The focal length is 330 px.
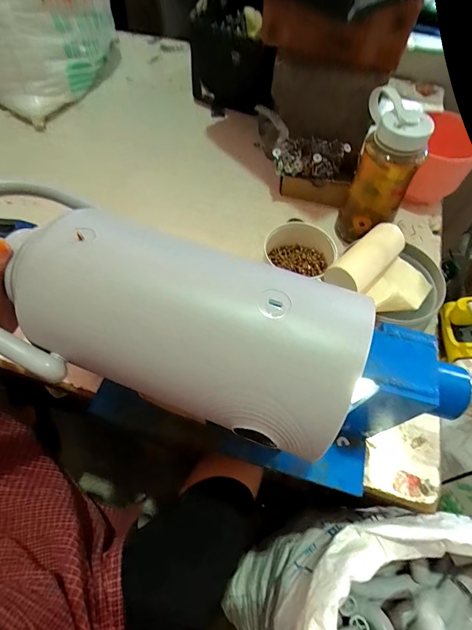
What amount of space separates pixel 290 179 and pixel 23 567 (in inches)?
28.95

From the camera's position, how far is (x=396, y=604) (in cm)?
52.0

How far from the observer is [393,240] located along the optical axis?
502 millimetres

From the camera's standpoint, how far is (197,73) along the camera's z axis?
33.07 inches

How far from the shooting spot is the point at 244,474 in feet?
1.887

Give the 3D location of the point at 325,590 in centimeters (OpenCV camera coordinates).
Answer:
(10.1, 30.9, 37.5)

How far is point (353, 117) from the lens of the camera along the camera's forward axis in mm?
644

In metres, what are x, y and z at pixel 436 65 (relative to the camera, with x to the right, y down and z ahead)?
(0.565, -0.702, 0.940)

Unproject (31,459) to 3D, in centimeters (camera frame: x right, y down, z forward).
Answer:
(-33.9, 24.0, 55.4)

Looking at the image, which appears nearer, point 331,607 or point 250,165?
point 331,607

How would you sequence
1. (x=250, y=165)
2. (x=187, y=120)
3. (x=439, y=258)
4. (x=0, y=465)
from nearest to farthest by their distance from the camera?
(x=0, y=465)
(x=439, y=258)
(x=250, y=165)
(x=187, y=120)

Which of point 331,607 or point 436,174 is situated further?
point 436,174

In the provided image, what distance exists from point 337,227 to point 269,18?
1.193 feet

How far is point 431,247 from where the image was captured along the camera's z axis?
621 mm

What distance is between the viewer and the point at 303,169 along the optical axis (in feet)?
2.068

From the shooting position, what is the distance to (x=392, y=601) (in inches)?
20.64

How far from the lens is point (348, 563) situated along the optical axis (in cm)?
38.7

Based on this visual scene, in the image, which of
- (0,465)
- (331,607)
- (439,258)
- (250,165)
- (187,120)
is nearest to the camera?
(331,607)

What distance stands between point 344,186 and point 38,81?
0.798 meters

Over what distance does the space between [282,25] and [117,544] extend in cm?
88.6

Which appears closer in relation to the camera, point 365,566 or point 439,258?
point 365,566

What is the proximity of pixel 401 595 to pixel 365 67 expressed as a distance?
2.819 ft

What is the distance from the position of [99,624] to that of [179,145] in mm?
1184
